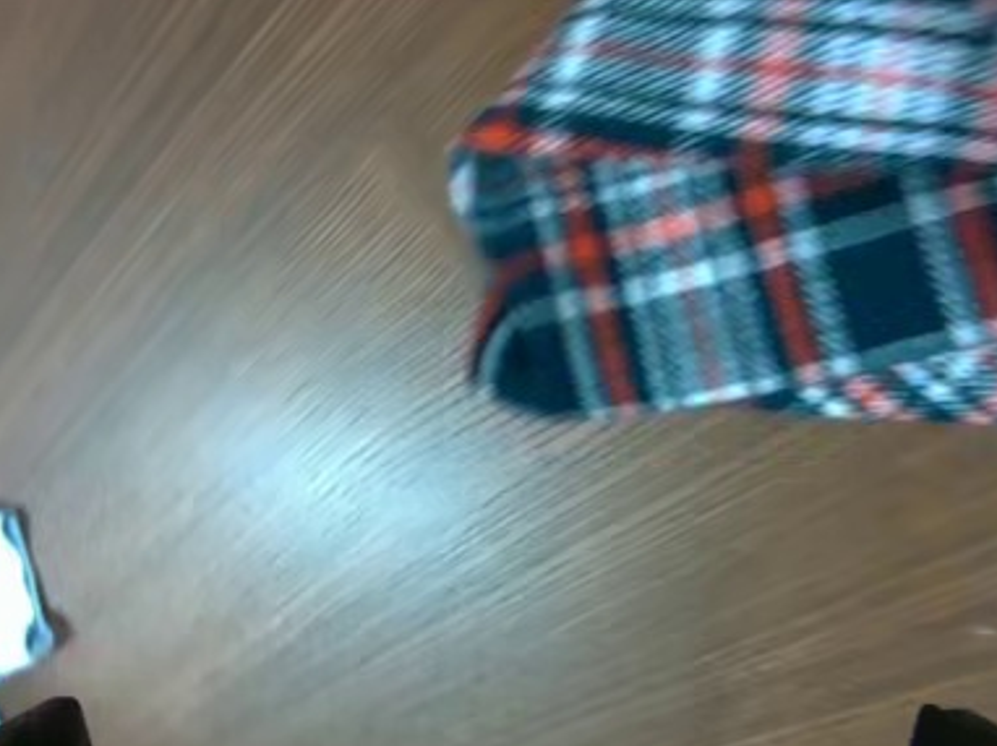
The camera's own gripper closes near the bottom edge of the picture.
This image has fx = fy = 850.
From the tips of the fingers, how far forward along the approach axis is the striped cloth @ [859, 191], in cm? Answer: The striped cloth @ [859, 191] is 9.6 centimetres ahead.
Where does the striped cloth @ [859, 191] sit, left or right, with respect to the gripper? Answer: Hmm, right.
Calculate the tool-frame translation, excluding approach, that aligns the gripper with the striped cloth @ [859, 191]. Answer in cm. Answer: Move the gripper 6.5 centimetres right and 4.6 centimetres up.
